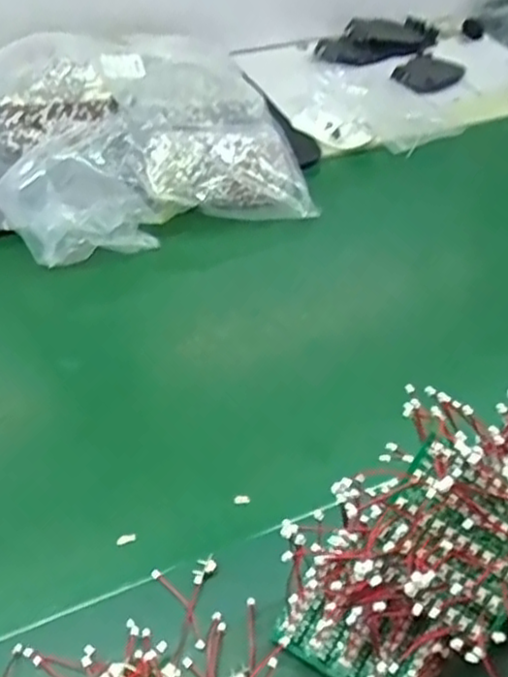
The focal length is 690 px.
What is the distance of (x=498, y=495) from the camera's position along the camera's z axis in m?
0.36

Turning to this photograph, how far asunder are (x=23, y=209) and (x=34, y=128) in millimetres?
179

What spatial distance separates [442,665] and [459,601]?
0.128ft

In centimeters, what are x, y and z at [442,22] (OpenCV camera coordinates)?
(28.0, -46.8, 103.9)

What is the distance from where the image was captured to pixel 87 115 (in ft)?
2.53

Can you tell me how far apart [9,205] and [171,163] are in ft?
0.50

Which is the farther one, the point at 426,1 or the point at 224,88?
the point at 426,1

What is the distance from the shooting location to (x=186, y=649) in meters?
0.39

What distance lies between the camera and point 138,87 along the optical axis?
0.71m

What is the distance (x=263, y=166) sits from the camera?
695 millimetres

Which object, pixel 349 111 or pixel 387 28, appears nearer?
pixel 349 111

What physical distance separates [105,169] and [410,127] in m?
0.37

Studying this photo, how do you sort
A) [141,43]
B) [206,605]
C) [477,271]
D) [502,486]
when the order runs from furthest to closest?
[477,271] → [141,43] → [206,605] → [502,486]

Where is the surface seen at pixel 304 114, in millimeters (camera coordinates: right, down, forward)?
(61, -264, 827)

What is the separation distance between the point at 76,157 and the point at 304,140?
311mm

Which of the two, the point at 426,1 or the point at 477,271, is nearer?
the point at 426,1

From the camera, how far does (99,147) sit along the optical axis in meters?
0.62

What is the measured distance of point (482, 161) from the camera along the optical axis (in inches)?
46.22

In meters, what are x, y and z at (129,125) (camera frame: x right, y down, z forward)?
(-0.114, -0.195, 0.643)

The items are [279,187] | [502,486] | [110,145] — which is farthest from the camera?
[279,187]

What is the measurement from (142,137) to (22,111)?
0.18 metres

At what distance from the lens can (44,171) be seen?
58.5 cm

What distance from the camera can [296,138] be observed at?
827 mm
